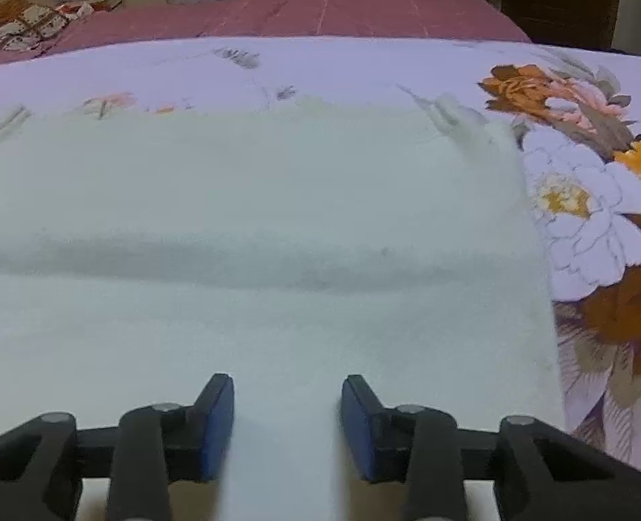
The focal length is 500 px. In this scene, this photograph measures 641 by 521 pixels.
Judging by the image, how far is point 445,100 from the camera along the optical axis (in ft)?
1.148

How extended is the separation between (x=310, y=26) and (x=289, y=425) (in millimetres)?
1346

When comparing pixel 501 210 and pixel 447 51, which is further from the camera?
pixel 447 51

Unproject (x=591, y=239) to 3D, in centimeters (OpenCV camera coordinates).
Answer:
(14.4, -1.2, 24.0)

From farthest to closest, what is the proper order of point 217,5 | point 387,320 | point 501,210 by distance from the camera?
point 217,5 > point 501,210 > point 387,320

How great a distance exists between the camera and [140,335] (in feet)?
0.543

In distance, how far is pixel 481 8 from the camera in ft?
5.055

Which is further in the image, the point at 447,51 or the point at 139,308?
the point at 447,51

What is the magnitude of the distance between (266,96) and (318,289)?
23.3 centimetres

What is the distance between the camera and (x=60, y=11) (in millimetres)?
1715

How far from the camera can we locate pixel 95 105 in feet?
1.212

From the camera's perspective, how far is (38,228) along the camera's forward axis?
0.745 feet

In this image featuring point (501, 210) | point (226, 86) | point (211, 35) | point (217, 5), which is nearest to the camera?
point (501, 210)

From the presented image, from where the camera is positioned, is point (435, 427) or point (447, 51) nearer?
point (435, 427)

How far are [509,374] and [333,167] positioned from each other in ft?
0.418

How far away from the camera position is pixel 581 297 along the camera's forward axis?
0.213 metres

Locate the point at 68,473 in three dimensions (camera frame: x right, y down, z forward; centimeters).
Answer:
(-4.2, 3.6, 7.2)

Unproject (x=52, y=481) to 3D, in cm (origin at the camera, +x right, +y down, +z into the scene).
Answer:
(-4.1, 3.4, 6.4)

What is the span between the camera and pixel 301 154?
0.244 metres

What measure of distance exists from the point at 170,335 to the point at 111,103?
28.1cm

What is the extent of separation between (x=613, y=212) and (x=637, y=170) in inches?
2.47

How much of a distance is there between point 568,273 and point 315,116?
0.577 ft

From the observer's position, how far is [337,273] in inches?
7.07
